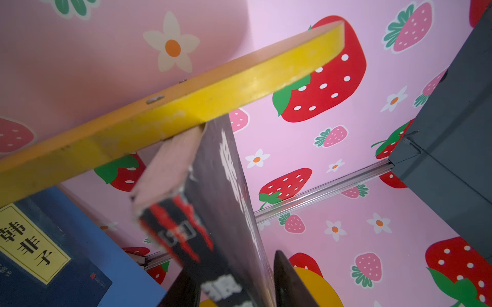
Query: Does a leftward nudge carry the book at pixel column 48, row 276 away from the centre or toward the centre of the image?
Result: away from the centre
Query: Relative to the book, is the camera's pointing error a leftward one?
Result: no
